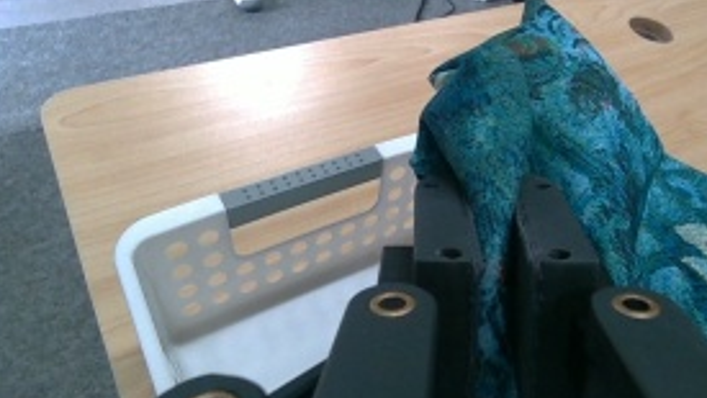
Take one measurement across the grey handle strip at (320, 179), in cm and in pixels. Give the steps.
True size ≈ 7.6 cm
Edges: (228, 210), (381, 159)
Apparent size = √((381 − 228)² + (210 − 159)²) = 161 px
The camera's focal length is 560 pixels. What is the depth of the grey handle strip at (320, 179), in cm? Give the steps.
Distance = focal length × true size ÷ apparent size = 560 × 7.6 ÷ 161 = 26.4 cm
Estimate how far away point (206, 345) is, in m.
0.28
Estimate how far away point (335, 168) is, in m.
0.27
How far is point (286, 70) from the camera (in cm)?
43.4
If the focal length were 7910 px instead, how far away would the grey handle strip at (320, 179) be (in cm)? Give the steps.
Distance = focal length × true size ÷ apparent size = 7910 × 7.6 ÷ 161 = 373.4 cm
